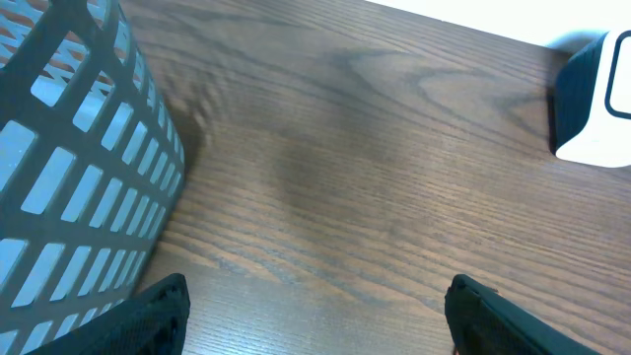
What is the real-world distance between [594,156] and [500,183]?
0.350 ft

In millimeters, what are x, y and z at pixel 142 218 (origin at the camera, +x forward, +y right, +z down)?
(220, -121, 28)

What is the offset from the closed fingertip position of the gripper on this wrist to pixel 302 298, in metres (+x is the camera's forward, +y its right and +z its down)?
(0.200, -0.014, 0.078)

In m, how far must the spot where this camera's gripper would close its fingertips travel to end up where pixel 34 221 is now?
0.111

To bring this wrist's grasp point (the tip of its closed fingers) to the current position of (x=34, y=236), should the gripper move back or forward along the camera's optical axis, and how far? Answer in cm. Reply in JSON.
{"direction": "forward", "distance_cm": 2.7}

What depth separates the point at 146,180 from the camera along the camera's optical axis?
0.205 m

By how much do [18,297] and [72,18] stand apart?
11.5 centimetres

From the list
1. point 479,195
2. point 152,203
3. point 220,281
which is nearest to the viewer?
point 152,203

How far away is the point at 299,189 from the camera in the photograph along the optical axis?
0.326 m

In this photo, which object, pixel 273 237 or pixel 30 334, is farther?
pixel 273 237

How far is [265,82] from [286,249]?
185mm

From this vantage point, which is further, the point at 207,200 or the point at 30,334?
the point at 207,200

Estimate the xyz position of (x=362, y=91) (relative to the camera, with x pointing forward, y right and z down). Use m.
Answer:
(0.366, 0.050, -0.099)

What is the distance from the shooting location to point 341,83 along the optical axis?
0.367 m

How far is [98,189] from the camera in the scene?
0.154 meters

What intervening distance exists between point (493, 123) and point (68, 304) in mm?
411

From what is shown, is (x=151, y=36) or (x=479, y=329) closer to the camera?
(x=479, y=329)

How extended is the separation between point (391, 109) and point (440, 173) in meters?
0.088

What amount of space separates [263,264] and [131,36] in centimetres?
21.4

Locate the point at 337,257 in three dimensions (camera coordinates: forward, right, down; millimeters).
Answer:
(310, 19, 77)

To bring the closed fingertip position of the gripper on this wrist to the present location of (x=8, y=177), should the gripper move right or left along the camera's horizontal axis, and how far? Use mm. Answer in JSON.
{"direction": "left", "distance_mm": 106}

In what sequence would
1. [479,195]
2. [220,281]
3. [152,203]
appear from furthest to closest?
[479,195], [220,281], [152,203]

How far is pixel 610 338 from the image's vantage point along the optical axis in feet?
1.018

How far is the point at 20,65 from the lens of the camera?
0.096 meters

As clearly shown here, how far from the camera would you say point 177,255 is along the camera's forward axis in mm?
296

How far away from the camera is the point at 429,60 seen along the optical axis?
38.8 centimetres

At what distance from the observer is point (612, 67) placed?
30.5cm
